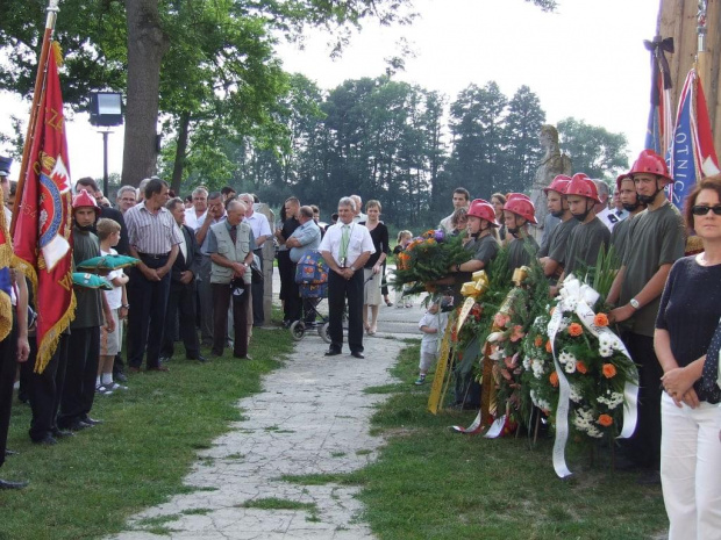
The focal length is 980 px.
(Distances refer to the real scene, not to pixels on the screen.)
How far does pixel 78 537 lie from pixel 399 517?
1884mm

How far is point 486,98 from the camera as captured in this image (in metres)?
76.6

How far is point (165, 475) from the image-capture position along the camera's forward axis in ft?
23.2

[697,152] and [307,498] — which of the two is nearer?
[307,498]

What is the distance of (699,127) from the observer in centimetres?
852

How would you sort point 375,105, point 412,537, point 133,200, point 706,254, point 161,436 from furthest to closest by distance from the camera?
point 375,105 → point 133,200 → point 161,436 → point 412,537 → point 706,254

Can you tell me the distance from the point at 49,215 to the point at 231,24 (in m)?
25.1

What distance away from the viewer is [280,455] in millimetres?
7895

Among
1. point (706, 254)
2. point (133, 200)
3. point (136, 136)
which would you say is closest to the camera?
point (706, 254)

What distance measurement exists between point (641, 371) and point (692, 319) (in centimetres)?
265

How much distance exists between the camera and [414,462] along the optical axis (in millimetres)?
7418

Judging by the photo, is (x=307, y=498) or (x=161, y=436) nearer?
(x=307, y=498)

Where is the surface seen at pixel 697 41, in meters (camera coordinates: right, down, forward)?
(3.17, -2.16, 9.25)

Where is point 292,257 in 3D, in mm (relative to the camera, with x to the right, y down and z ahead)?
(-1135, -213, 16391)

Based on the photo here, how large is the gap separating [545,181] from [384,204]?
5760 centimetres

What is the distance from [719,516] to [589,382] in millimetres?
2494

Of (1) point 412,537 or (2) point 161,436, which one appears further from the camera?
(2) point 161,436

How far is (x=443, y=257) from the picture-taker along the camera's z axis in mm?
9797

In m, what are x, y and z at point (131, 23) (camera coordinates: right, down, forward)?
(-4.00, -4.32, 17.22)

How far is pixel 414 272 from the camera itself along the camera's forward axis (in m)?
9.82

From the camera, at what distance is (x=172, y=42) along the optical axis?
20.1 m

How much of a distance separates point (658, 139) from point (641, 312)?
299cm

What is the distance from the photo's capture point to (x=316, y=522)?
5.96m
